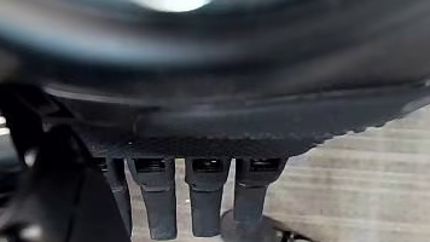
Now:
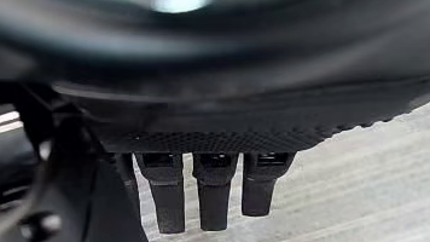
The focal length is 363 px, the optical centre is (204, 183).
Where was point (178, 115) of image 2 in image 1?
on the gripper
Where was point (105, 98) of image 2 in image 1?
on the gripper
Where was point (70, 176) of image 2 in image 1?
on the gripper
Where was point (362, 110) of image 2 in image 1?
on the gripper
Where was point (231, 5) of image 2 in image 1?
moved
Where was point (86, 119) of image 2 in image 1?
on the gripper
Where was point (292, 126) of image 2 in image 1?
on the gripper
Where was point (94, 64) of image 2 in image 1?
on the gripper
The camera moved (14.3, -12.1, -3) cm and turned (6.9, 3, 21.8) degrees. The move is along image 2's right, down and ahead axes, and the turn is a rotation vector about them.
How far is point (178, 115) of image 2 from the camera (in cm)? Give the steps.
Match in image 1: it moves with the camera, so can't triangulate
Depth by eye ≈ 7.3 cm
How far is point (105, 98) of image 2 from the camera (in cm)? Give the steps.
Match in image 1: it moves with the camera, so can't triangulate
Depth by eye ≈ 6.2 cm
